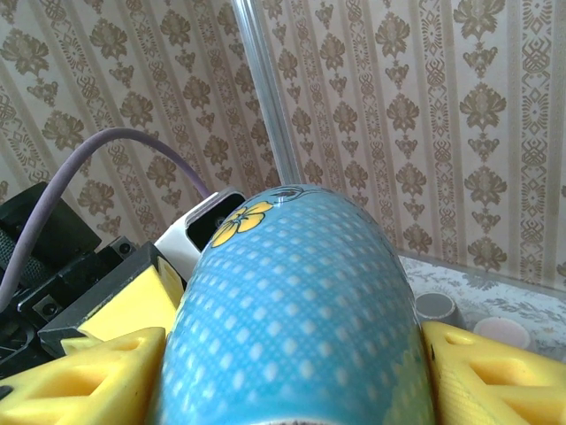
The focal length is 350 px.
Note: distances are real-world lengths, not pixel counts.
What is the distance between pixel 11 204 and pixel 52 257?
4.0 centimetres

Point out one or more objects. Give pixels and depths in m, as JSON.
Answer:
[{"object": "blue mug", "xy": [292, 328], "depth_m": 0.064}]

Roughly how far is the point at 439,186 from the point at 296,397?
0.668 m

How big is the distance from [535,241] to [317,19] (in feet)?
1.882

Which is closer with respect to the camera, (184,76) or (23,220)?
(23,220)

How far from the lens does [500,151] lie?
54.4cm

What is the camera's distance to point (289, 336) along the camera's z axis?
0.063 meters

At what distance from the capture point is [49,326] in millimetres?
141

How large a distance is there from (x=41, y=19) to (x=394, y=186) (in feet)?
2.362

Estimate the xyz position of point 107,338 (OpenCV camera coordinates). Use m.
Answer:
(-0.063, 0.045, 0.122)

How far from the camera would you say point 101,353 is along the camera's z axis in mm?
74

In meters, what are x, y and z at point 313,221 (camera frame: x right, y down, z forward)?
(0.008, 0.003, 0.094)

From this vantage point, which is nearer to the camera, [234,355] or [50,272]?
[234,355]

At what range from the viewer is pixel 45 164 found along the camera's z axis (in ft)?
2.028

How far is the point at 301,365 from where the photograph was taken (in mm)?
59

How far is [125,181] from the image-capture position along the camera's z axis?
0.708 metres

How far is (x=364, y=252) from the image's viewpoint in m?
0.088

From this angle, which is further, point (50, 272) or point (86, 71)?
point (86, 71)
